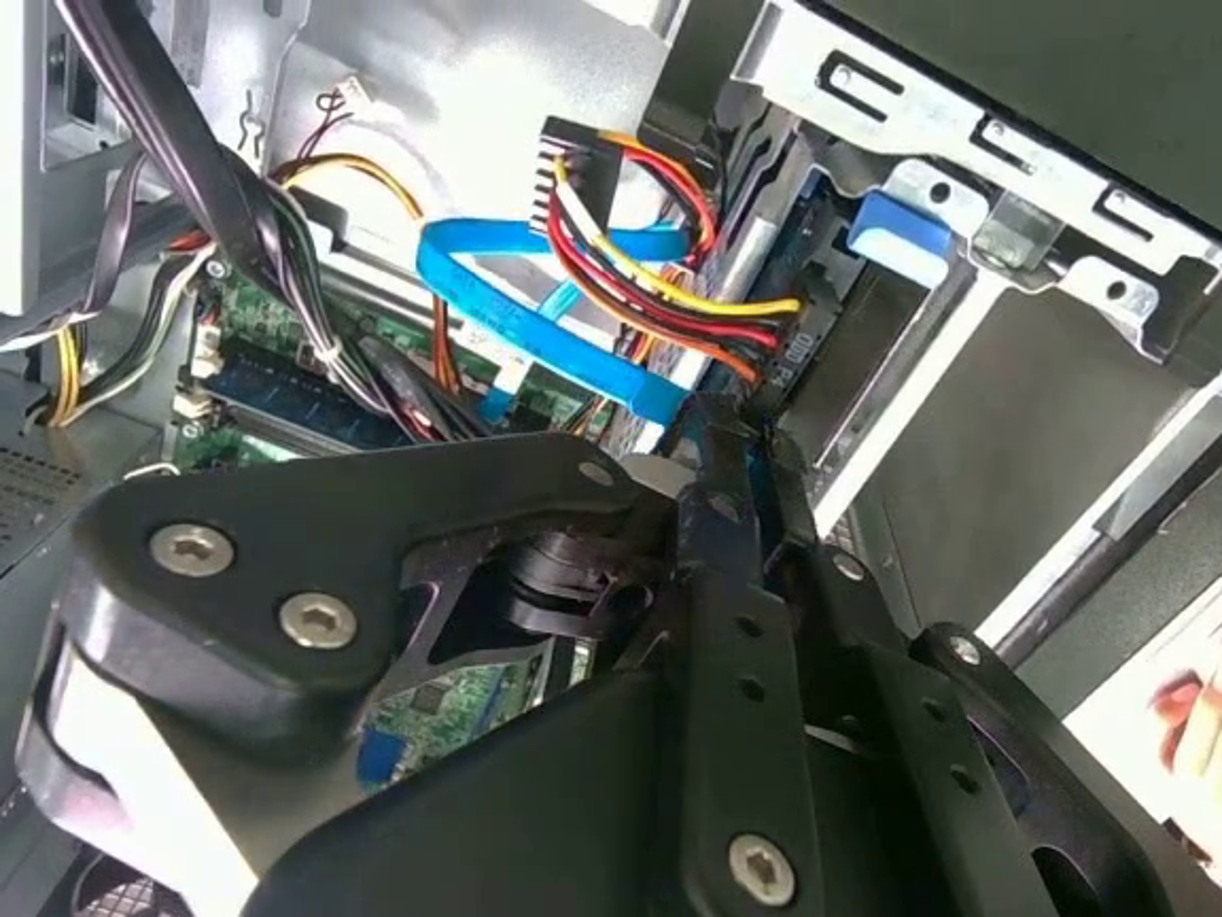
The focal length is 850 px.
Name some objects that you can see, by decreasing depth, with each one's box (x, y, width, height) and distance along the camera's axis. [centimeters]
- green circuit board: [367, 658, 176, 123], 42.1 cm
- green circuit board: [174, 422, 121, 51], 33.4 cm
- black cable bundle: [81, 255, 112, 148], 30.6 cm
- green circuit board: [212, 274, 378, 153], 30.2 cm
- black cable bundle: [359, 338, 131, 106], 25.5 cm
- black cable bundle: [55, 0, 346, 418], 20.7 cm

